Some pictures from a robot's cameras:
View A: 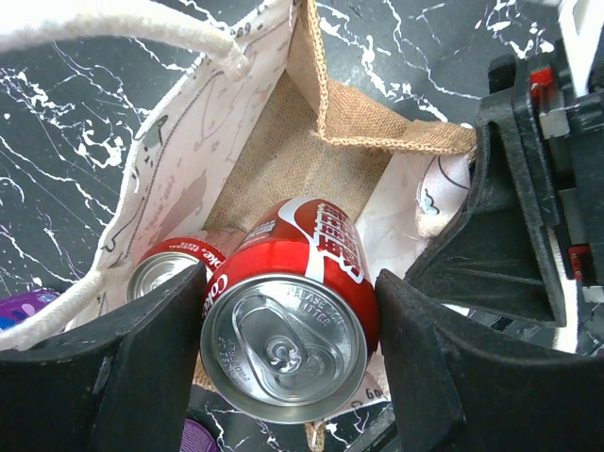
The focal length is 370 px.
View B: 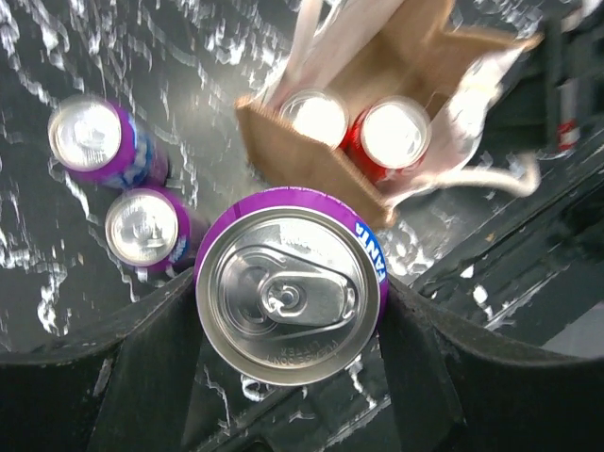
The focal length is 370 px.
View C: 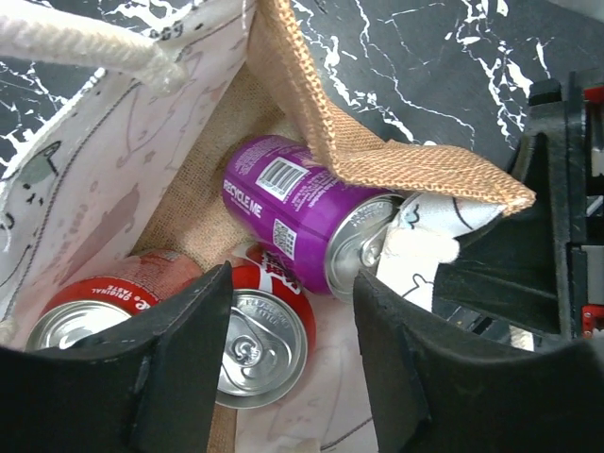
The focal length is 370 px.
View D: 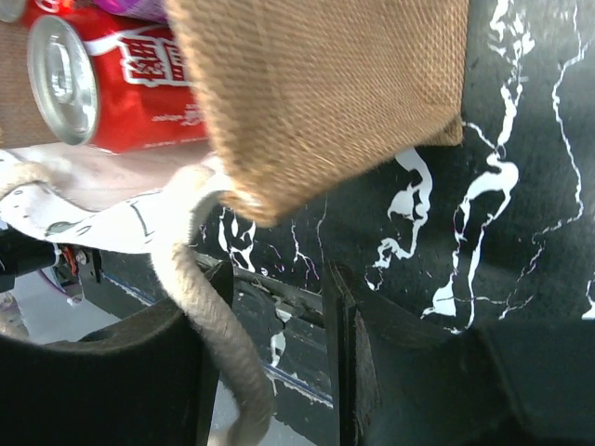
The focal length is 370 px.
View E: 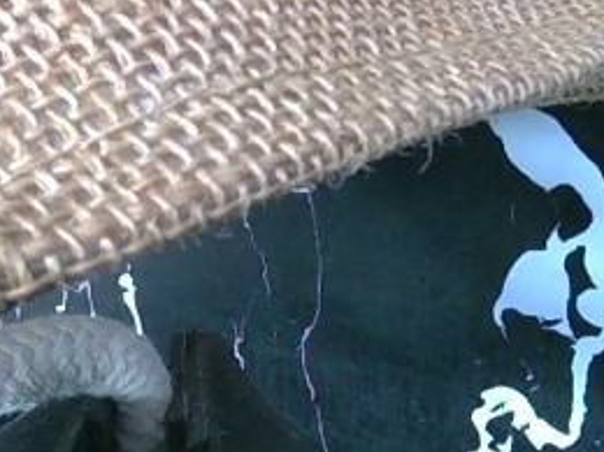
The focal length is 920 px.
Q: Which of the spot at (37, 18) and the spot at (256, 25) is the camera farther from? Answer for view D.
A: The spot at (37, 18).
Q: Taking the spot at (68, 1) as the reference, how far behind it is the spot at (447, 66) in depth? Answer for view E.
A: 2.2 cm.
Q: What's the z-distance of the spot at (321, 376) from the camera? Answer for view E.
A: 21.6 cm.
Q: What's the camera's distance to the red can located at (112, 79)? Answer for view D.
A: 15.1 cm.
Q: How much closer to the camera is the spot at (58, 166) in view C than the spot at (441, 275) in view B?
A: 26.8 cm.
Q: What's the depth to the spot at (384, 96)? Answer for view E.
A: 8.6 cm.
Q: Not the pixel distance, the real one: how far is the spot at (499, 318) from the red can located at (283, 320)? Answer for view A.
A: 25.9 cm.
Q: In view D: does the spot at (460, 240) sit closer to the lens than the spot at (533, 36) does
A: No.
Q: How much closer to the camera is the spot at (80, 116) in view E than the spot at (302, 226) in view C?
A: 9.1 cm.
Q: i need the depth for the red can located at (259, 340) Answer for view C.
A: 15.8 cm.
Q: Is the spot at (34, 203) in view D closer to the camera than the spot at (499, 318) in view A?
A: Yes.
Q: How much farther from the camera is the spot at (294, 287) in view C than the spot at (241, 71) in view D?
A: 9.9 cm.
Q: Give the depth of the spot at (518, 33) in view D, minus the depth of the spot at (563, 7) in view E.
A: 3.7 cm.
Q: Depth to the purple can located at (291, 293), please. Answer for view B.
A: 11.2 cm.
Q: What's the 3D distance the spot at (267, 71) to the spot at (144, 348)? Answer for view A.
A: 20.3 cm.
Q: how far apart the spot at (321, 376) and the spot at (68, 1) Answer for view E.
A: 15.4 cm.
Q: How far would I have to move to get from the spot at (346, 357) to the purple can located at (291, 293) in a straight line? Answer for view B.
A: 2.7 cm.
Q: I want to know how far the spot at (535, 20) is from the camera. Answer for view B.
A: 42.7 cm.
